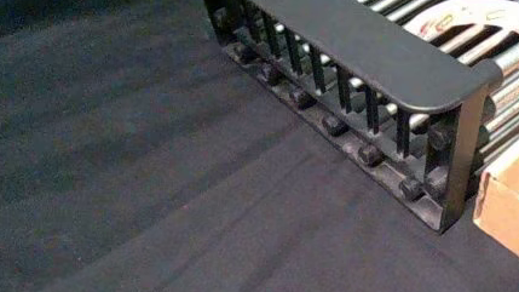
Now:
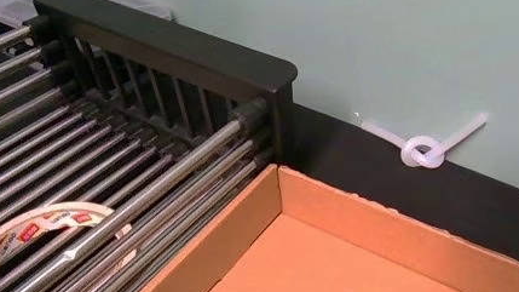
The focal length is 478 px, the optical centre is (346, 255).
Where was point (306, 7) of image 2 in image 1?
out of view
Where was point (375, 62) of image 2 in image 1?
out of view
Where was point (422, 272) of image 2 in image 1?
out of view
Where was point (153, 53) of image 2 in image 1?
out of view
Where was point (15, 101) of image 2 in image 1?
out of view
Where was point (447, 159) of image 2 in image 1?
out of view
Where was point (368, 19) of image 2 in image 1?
out of view
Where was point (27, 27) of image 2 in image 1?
out of view
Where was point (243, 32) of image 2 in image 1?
out of view
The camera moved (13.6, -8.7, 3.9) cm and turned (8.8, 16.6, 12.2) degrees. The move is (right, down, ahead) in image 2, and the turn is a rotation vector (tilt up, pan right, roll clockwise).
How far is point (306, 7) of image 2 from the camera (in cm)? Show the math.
Same point in image 1: out of view, so can't triangulate
Estimated depth ≈ 33.1 cm
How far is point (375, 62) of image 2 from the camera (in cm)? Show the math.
Same point in image 1: out of view, so can't triangulate
Estimated depth ≈ 33.0 cm
